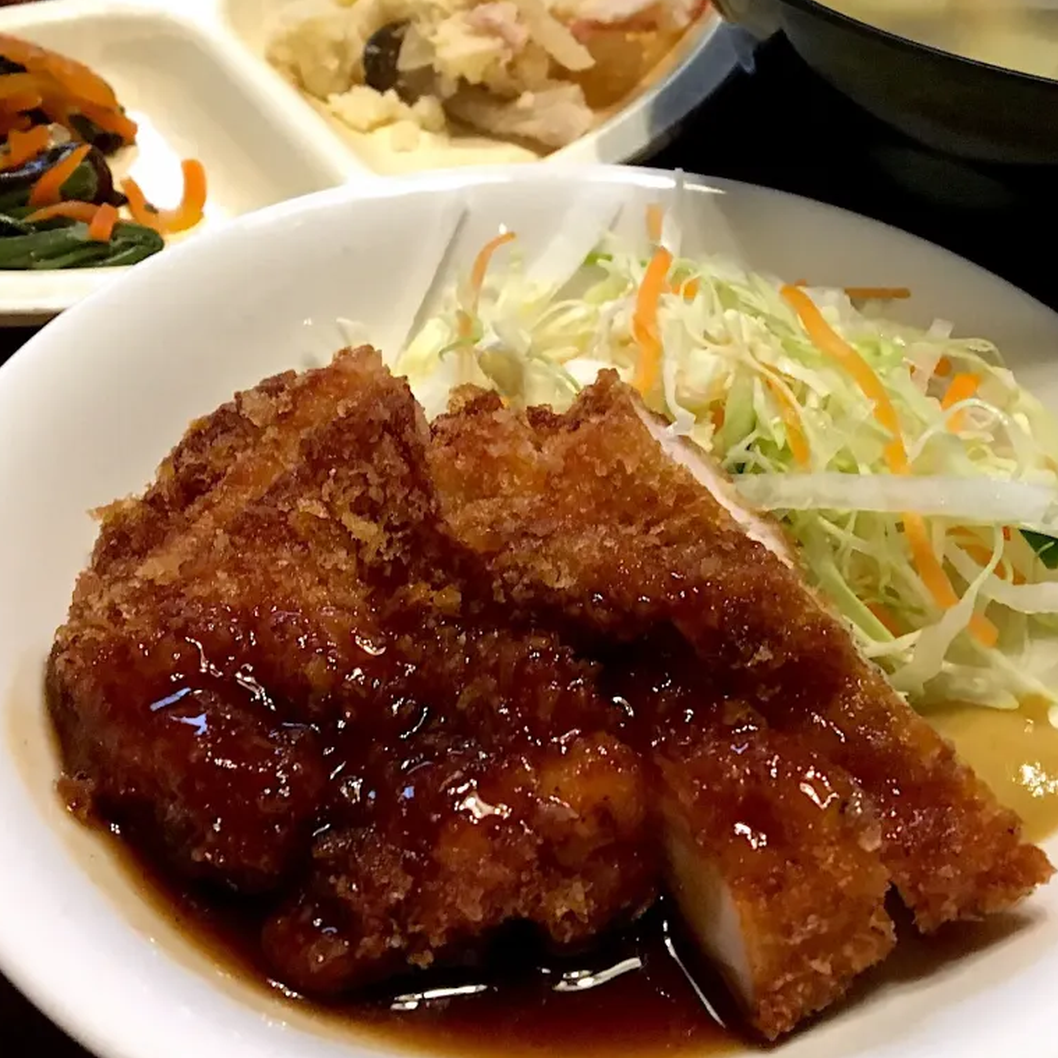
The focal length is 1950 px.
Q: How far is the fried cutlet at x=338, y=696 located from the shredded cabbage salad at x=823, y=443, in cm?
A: 11.0 centimeters
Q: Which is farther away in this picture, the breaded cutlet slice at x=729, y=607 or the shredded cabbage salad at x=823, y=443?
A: the shredded cabbage salad
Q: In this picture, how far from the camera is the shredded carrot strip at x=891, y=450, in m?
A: 0.350 meters
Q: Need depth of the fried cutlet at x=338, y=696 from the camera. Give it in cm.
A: 28.6 centimeters
